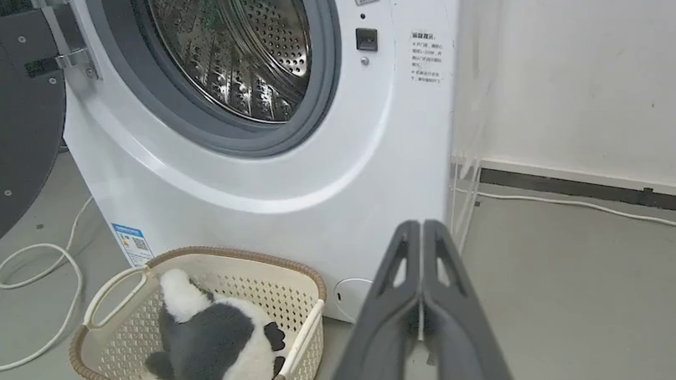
**Question:** How far back from the lens is point <575, 132>? Answer in mm. A rough figure will do. Digits only.
**Answer:** 845

**Question:** Depth estimate for point <129, 220>, please. Answer in mm. A rough figure will do. Digits only.
**Answer:** 759

**Question:** Let me check the distance from point <575, 132> to point <129, 220>. Answer in mm. A rough figure will do. Digits only.
**Answer:** 895

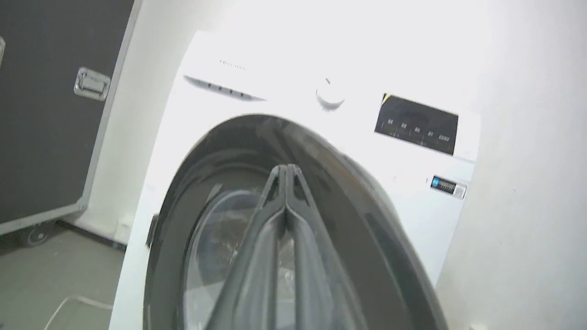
**Question:** How far back from the lens is point <241, 108>? Answer in mm. A rough figure will do. Digits only.
**Answer:** 416

**Question:** Depth estimate for point <63, 141>, please. Answer in mm. A rough figure will do. Digits only.
**Answer:** 848

**Question:** Let me check the distance from point <241, 108> to point <346, 32>. Answer in mm. A rough figure will do. Digits only.
**Answer:** 630

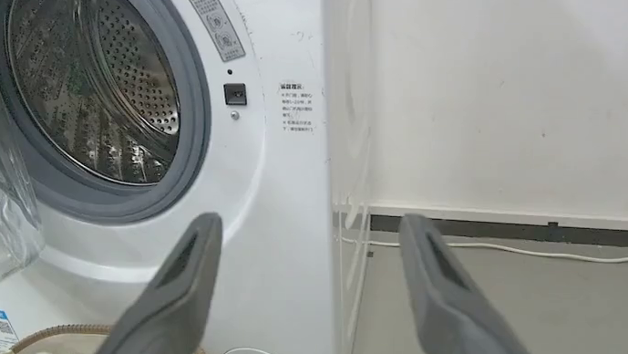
**Question:** How far back from the lens is point <222, 79>? Answer in mm. A rough figure will do. Digits only.
**Answer:** 444

**Question:** Depth estimate for point <41, 48>, please. Answer in mm. A rough figure will do. Digits only.
**Answer:** 583

**Question:** Let me check the distance from point <41, 48> to point <530, 204>. Answer in mm. A rough figure will do. Digits only.
**Answer:** 931

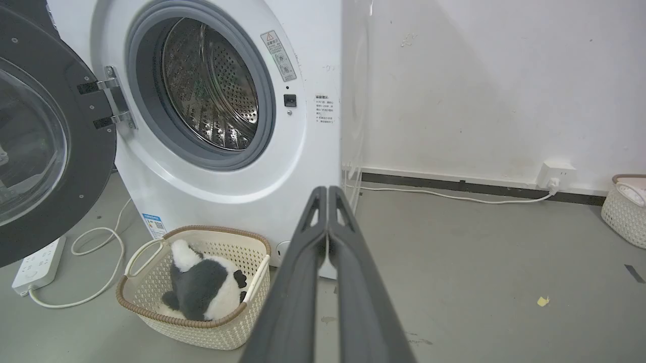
**Question:** How far back from the lens is point <374, 65>? Answer in mm. A rough figure will do. Digits only.
**Answer:** 827

**Question:** Depth estimate for point <557, 70>, please. Answer in mm. A rough figure will do. Digits only.
**Answer:** 705

**Question:** Let me check the distance from point <501, 45> to point <557, 70>. Answer in mm. A rough figure will do. Digits only.
**Answer:** 187

